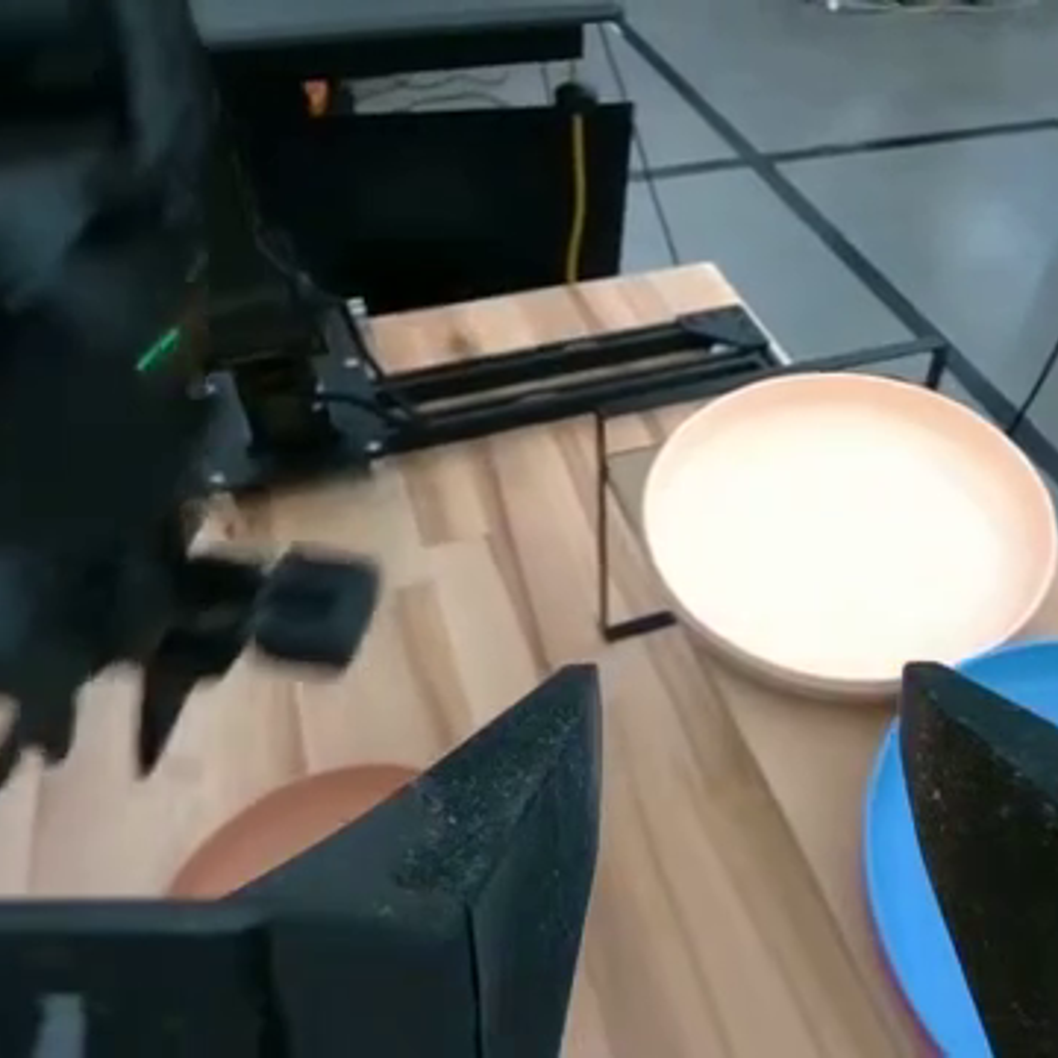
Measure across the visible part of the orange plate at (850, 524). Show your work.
True size: about 18.6 cm
Opposite edges: (677, 606), (1015, 448)
Size in pixels = sqrt((1015 - 677)^2 + (606 - 448)^2) = 373 px
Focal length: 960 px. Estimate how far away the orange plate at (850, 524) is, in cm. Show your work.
Depth = focal length * true size / size in pixels = 960 * 18.6 / 373 = 47.9 cm
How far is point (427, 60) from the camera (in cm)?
103.9
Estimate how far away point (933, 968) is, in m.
0.313
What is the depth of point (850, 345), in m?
2.372
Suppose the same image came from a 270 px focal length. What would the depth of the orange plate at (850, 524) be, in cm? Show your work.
Depth = focal length * true size / size in pixels = 270 * 18.6 / 373 = 13.5 cm
